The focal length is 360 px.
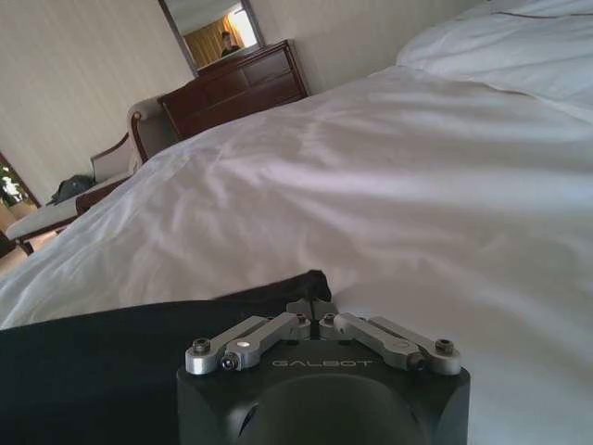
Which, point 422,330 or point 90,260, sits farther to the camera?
point 90,260

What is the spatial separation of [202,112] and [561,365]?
10.177ft

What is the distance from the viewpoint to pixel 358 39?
305.4 centimetres

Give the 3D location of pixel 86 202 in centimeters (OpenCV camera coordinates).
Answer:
(-99.9, -11.4, 174.7)

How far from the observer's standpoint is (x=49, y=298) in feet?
1.727

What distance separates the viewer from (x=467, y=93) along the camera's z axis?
0.608 metres

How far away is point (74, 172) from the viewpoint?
3826 mm

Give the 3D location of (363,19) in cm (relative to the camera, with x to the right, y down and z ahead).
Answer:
(59.1, -171.3, 298.8)

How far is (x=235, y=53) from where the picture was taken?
3.161m

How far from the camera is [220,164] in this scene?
0.865 metres

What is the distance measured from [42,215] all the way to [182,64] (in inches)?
74.76

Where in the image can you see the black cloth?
(112, 362)

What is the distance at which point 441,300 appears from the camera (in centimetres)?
24.1

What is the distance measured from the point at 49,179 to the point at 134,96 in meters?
1.423

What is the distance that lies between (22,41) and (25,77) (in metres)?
0.317

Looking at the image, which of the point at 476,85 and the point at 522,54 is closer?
the point at 522,54

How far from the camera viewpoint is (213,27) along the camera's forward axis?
308.1 cm

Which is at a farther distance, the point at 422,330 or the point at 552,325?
the point at 422,330
